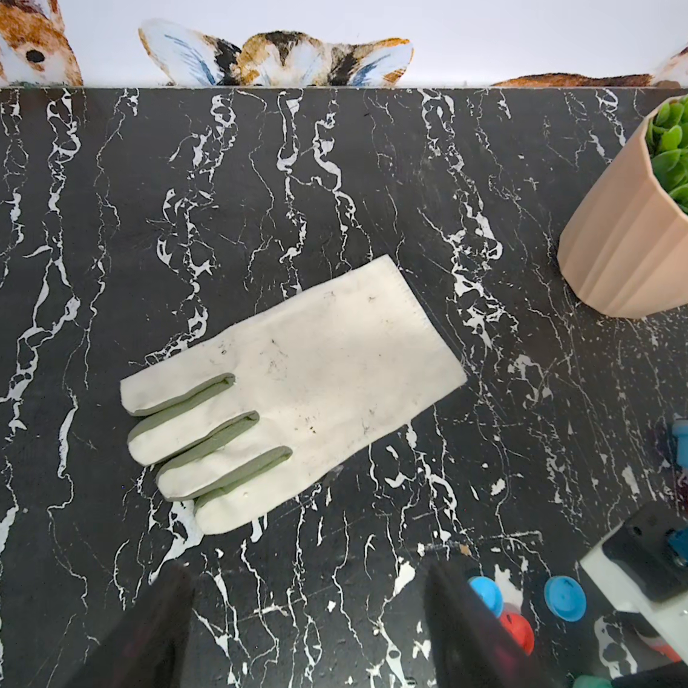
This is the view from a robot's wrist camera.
<question>Measuring x from the photo's centre, increasing to the right, is the beige pot near (642,261)'s horizontal error positive or negative?</question>
<answer>positive</answer>
<question>Which way, right or left, should you tell someone standing in front of the camera and facing it to turn so the beige pot near (642,261) is straight ahead?</question>
<answer>left</answer>
